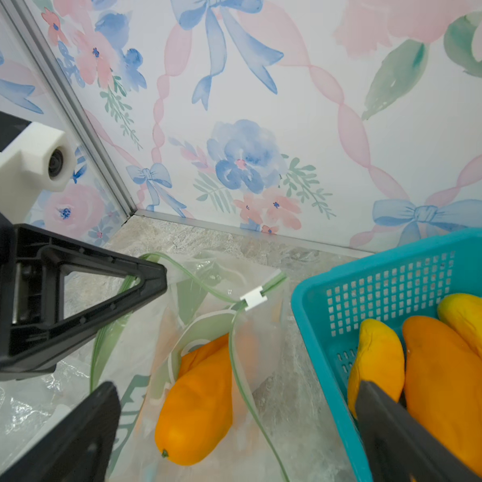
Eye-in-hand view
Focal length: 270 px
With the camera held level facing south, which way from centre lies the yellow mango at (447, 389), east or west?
west
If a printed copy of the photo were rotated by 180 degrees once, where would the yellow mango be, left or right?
left
